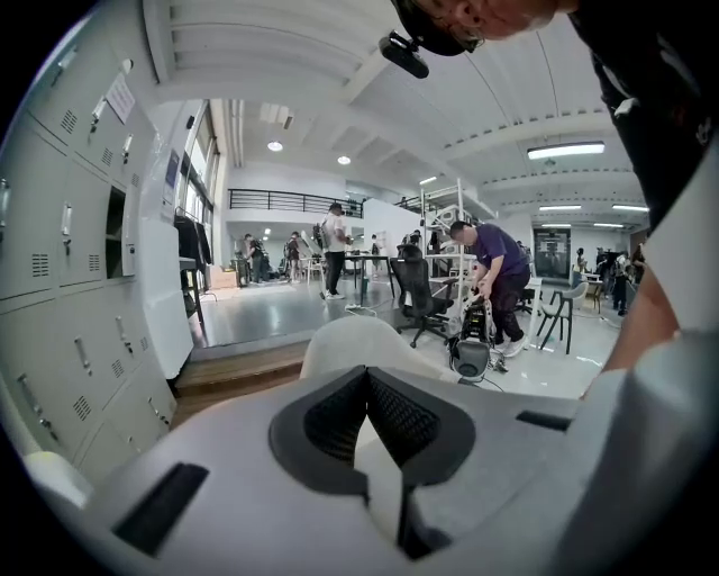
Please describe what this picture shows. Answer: A fisheye view from a gripper shows a bright, open workspace with lockers on the left, a person leaning in close at the upper right, a person in a purple shirt bending over equipment, and several other people in the background.
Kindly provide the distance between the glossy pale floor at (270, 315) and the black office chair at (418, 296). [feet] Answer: 5.9 ft
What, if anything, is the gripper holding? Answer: Nothing is visibly held.
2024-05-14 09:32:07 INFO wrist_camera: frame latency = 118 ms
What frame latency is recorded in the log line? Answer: 118 ms
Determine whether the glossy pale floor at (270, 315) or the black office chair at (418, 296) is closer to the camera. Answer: The black office chair
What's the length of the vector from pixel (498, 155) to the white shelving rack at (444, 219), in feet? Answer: 6.5 ft
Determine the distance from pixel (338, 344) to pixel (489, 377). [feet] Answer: 5.6 ft
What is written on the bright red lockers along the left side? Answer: The lockers on the left are pale grey rather than bright red, and the writing on the paper attached to them is not legible.
